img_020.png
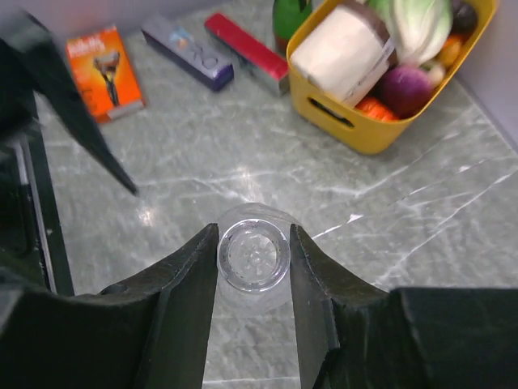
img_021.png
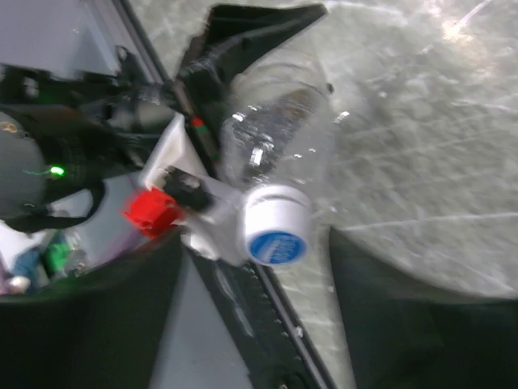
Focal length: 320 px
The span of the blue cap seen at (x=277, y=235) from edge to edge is 2.9 cm.
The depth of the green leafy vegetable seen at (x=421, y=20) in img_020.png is 41.3 cm.
